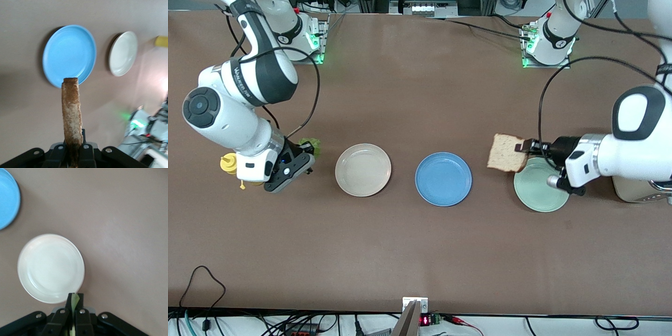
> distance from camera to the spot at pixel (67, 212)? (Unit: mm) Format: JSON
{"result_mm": 404}
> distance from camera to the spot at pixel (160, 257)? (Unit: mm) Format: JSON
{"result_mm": 371}
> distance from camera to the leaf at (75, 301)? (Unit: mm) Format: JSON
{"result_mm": 139}
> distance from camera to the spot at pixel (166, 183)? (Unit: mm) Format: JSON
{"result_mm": 366}
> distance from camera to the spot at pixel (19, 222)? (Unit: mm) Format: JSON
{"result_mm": 424}
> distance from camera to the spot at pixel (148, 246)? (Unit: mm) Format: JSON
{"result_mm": 375}
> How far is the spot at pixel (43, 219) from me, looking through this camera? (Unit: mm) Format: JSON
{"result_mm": 414}
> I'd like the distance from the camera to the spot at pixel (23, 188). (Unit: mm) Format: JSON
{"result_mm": 419}
